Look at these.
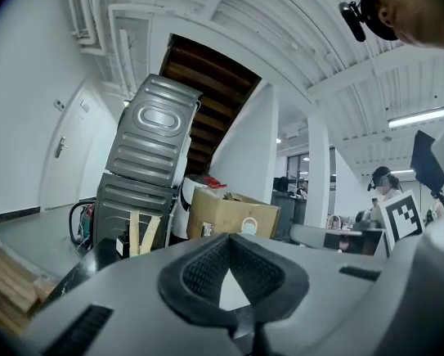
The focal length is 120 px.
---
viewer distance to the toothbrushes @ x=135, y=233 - 0.33 m.
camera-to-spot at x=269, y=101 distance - 1.35 m.
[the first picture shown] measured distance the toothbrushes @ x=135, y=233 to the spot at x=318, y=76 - 2.39 m.
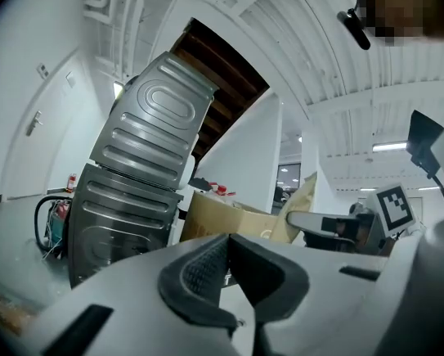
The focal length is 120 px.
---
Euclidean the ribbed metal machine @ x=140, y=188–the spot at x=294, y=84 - 2.04 m.
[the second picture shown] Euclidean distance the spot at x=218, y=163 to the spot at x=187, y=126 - 1.36 m.
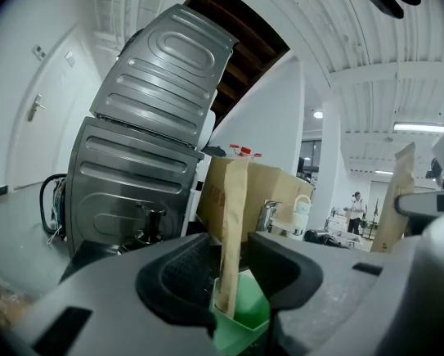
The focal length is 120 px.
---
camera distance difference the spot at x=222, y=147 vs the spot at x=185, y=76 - 1.56 m.
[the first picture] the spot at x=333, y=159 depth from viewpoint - 3.90 m.
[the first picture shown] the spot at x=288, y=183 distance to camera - 1.47 m.
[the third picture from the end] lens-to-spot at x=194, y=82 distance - 1.37 m.
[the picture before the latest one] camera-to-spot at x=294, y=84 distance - 1.27 m.
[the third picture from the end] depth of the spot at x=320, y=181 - 1.34 m.
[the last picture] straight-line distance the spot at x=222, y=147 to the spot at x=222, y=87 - 0.91 m.
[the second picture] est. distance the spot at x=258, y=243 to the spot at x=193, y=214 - 0.88 m.
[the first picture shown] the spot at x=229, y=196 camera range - 1.21 m.
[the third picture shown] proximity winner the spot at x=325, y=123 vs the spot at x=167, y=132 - The spot at x=167, y=132.
